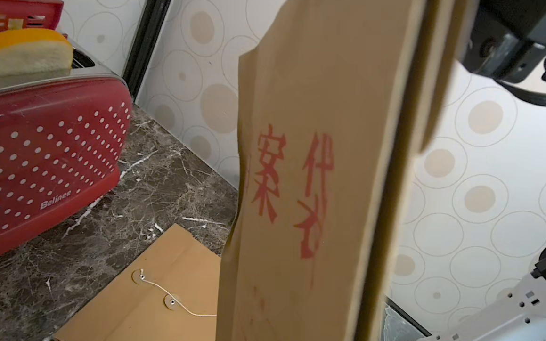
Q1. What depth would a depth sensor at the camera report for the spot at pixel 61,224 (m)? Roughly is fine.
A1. about 0.46 m

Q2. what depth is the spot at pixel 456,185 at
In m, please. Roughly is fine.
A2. about 0.63 m

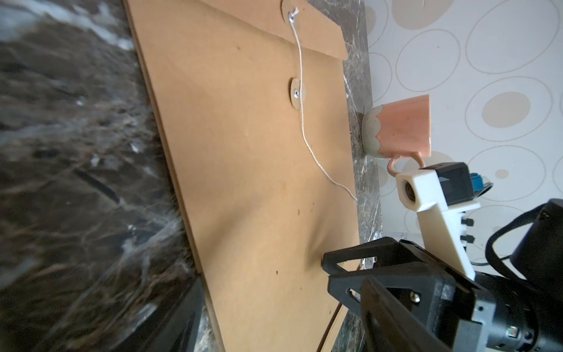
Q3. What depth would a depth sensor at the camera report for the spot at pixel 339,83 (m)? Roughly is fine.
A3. about 0.25 m

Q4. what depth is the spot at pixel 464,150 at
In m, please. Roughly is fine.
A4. about 0.40 m

